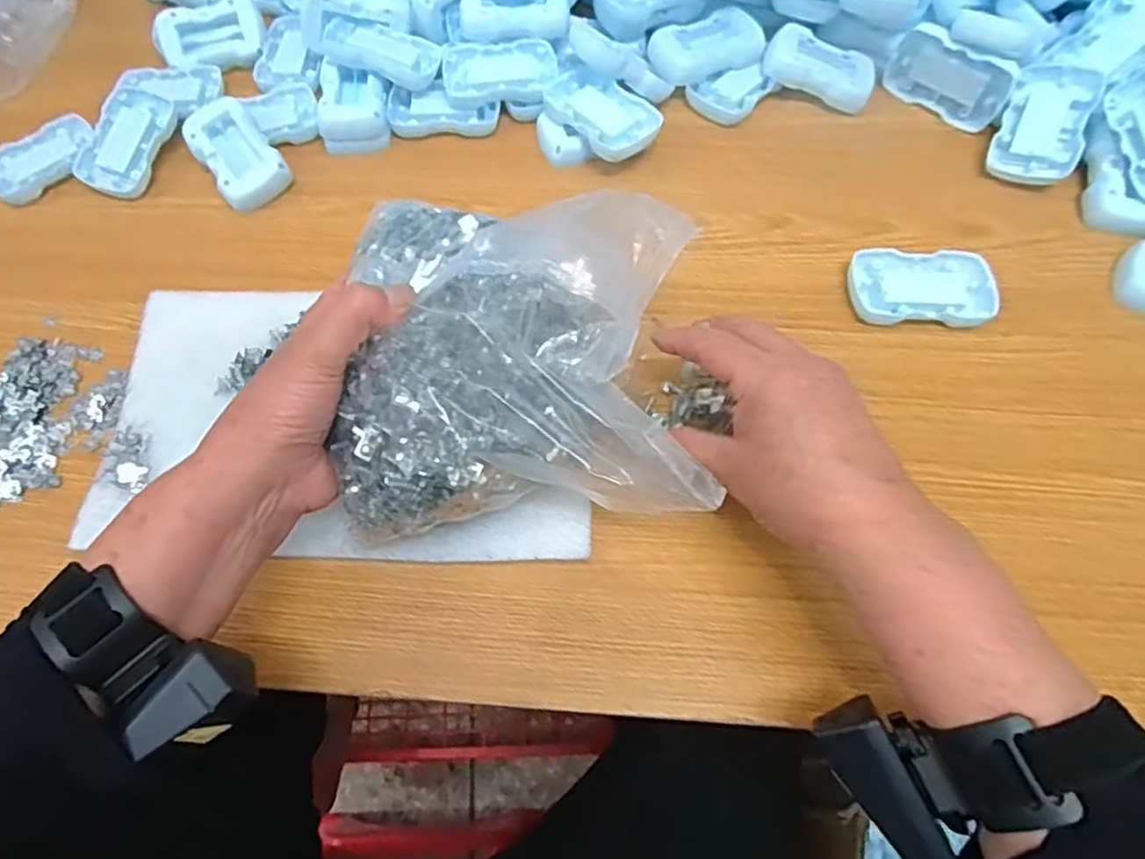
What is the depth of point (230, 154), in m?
0.50
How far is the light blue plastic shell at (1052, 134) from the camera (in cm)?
48.6
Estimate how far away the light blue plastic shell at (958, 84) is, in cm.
50.6
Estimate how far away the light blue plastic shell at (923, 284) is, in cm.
44.8
